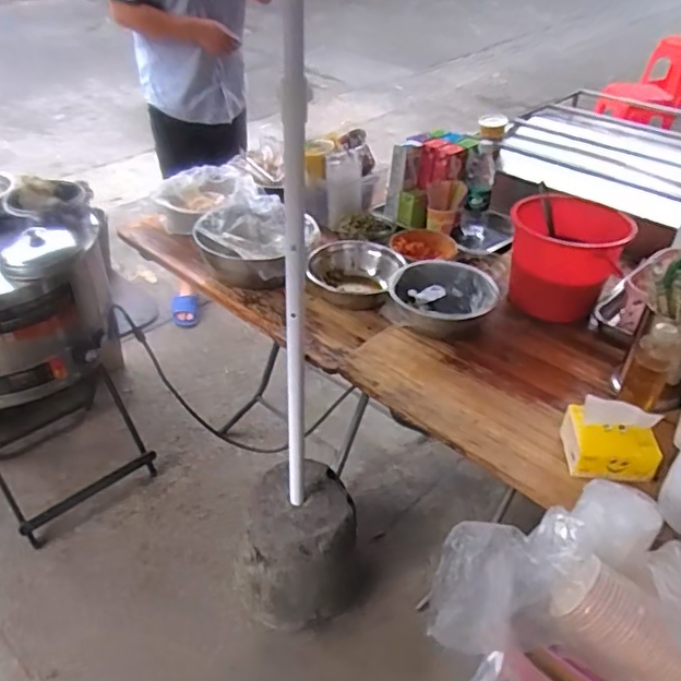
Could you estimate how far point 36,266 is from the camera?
1.158 metres

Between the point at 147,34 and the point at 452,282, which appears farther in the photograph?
the point at 147,34

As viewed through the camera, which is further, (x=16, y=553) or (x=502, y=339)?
(x=16, y=553)

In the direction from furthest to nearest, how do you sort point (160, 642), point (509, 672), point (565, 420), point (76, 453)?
1. point (76, 453)
2. point (160, 642)
3. point (565, 420)
4. point (509, 672)

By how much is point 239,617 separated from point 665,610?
1094mm

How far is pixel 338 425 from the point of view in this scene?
1.925 meters

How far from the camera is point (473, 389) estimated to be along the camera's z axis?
104.5cm

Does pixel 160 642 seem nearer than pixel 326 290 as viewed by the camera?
No

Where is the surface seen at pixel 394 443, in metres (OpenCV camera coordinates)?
(0.163, 0.312, 1.863)

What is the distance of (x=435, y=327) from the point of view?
3.737 ft

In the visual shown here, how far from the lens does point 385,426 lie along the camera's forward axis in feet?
6.206

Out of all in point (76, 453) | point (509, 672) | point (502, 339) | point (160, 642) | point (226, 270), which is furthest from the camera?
point (76, 453)

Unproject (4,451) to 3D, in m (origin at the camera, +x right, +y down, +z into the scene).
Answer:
(-0.960, 0.317, 1.732)

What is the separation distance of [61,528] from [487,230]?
1.348 meters

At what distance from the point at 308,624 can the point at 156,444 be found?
686 mm

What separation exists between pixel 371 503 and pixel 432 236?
779 millimetres

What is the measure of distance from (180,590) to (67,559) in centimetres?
31.6

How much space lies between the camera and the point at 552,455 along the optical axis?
92.2cm

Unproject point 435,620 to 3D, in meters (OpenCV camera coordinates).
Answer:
(0.098, 0.288, 0.635)

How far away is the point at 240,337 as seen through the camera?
2.207m

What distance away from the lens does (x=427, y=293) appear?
1.168m

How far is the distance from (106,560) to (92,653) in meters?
0.236

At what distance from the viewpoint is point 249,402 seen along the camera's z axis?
1905mm
